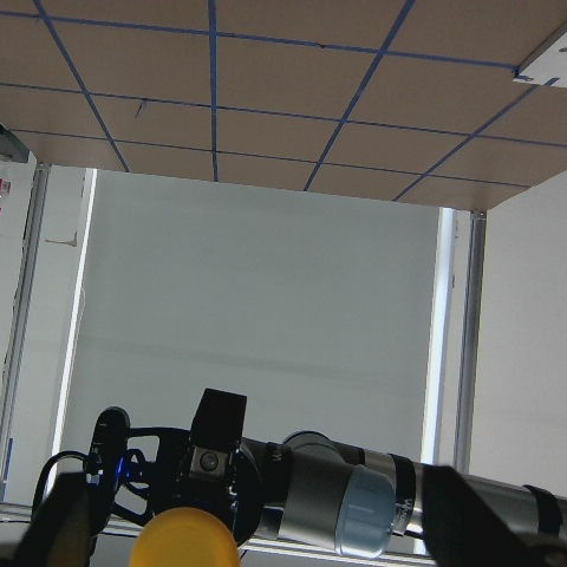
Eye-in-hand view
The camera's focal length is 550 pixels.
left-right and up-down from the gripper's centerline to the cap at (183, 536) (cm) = 3.0 to the left; 10.8 down
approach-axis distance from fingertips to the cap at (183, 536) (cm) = 15.4
